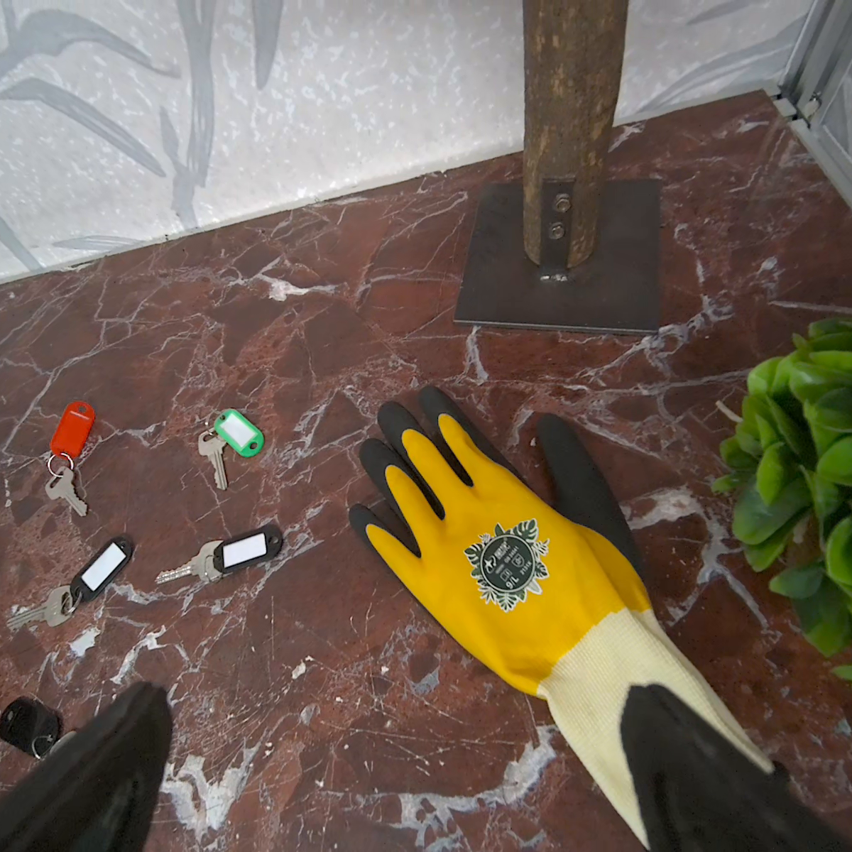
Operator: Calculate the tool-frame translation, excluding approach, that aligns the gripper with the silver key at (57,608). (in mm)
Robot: The gripper should go 240 millimetres left and 168 millimetres down.
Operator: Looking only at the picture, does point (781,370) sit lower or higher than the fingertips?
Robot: In the picture, point (781,370) appears higher than the fingertips.
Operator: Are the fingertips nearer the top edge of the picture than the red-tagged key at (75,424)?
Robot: No.
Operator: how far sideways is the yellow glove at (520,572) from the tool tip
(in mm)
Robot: It's 66 millimetres right.
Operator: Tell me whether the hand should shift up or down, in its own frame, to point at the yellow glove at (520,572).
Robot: It's down.
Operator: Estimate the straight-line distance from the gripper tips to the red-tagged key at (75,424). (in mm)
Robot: About 409 millimetres.
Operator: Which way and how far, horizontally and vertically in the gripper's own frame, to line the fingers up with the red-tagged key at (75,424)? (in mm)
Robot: It's 269 millimetres left and 87 millimetres down.
